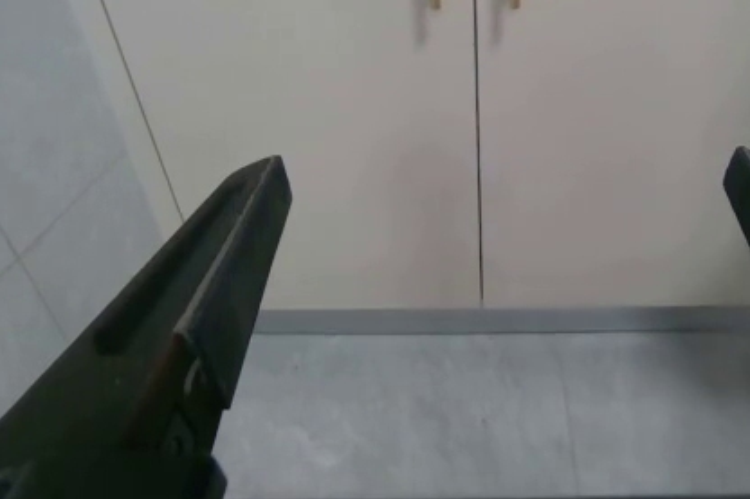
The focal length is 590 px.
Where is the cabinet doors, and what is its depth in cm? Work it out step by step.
Position in the image: (469, 65)
Opposite edges: (135, 90), (474, 82)
Size in pixels = √((474 − 135)² + (90 − 82)²) = 339 px
True size ≈ 39.3 cm
Depth = focal length × true size ÷ size in pixels = 590 × 39.3 ÷ 339 = 68.4 cm
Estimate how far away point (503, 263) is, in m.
0.854
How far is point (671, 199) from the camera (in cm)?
78.2
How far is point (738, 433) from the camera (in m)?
0.854
